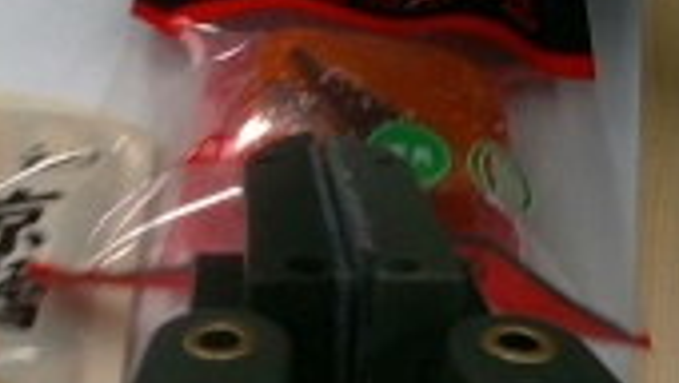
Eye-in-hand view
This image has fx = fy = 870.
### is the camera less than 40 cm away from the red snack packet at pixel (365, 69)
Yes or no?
yes

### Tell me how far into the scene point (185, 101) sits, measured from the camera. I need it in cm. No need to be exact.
roughly 21 cm

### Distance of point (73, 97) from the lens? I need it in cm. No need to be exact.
roughly 21 cm

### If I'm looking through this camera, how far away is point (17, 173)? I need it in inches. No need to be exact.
roughly 7 in

